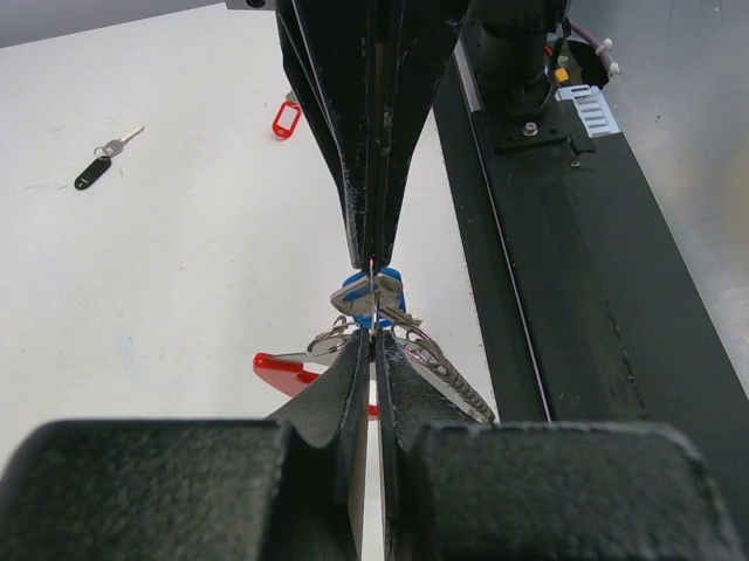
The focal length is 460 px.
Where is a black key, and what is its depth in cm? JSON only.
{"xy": [102, 163], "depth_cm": 50.4}
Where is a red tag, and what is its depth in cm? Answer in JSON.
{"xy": [289, 111], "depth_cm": 49.3}
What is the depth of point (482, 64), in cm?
44.4
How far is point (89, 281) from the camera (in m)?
0.43
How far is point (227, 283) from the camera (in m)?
0.41
